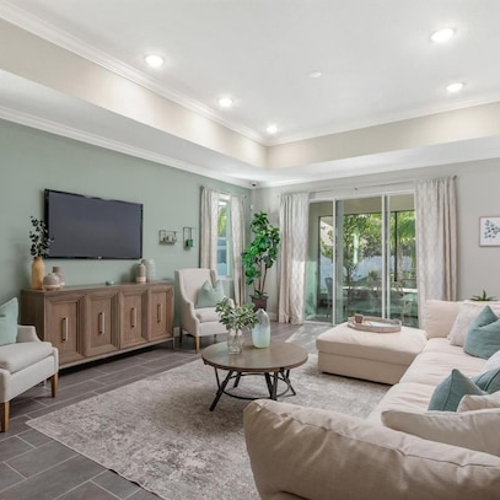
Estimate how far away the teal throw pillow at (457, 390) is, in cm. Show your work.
Opposite edges: (463, 373), (428, 411)
True size ≈ 19.9 cm
Size in the image = √((463 − 428)² + (411 − 373)²) = 52 px
Focal length ≈ 360 px
Depth = focal length × true size ÷ size in the image = 360 × 19.9 ÷ 52 = 137.8 cm
